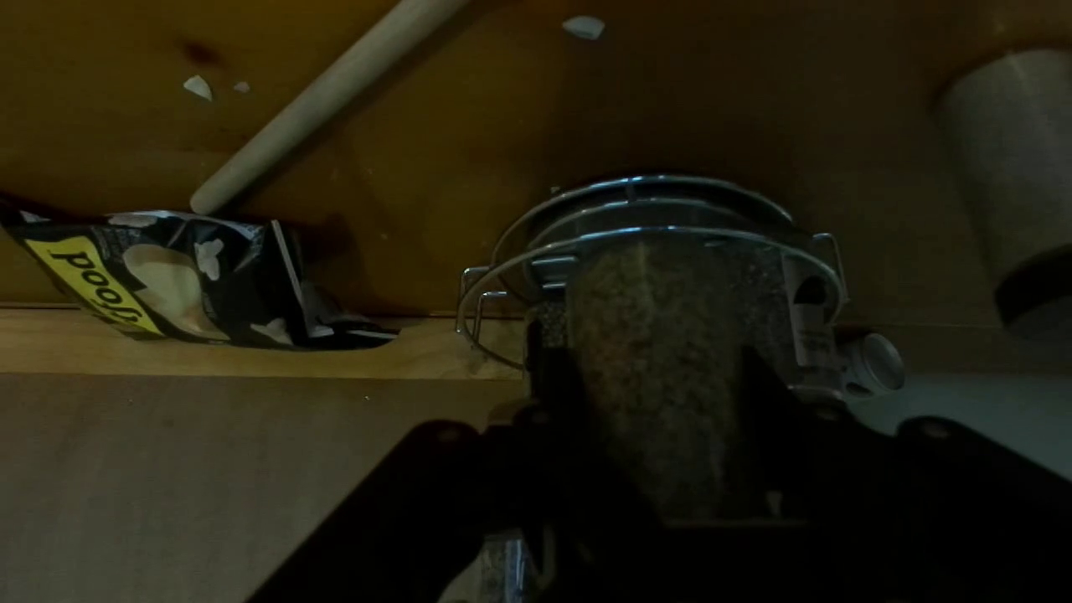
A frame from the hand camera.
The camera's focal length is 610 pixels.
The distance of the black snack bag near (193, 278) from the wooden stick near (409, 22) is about one hundred fifty-nine millimetres.
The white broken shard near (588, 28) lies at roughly one hundred ninety-seven millimetres from the camera.
